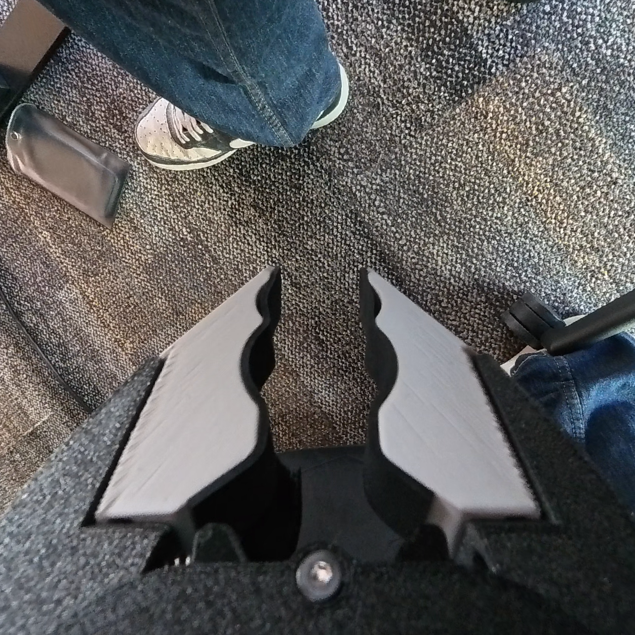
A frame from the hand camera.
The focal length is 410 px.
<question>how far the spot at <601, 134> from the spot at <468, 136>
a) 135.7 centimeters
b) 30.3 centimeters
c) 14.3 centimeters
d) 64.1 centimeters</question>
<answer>c</answer>
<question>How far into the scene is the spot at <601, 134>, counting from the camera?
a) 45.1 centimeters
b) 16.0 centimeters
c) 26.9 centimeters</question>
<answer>a</answer>
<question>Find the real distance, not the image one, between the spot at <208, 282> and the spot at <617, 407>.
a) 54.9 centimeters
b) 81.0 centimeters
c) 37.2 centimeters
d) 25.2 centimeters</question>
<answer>a</answer>
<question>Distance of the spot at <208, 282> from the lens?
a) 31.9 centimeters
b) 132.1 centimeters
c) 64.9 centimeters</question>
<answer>c</answer>
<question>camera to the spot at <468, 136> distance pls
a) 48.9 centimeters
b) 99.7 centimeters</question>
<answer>a</answer>
